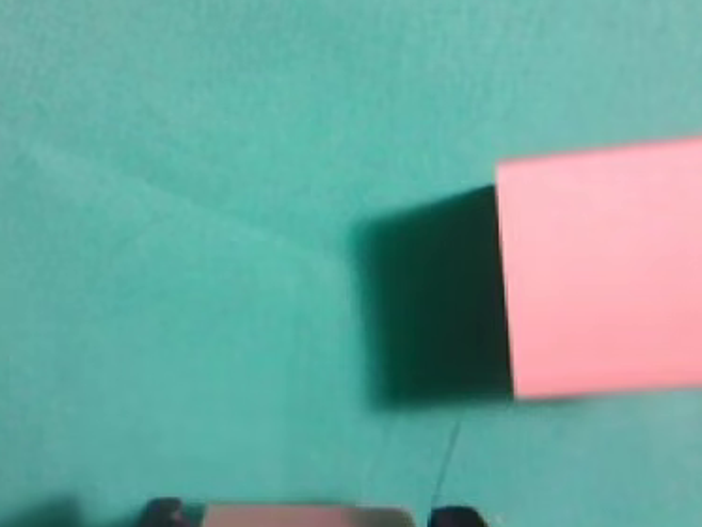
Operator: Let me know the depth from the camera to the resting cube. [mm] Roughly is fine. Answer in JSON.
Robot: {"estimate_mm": 115}
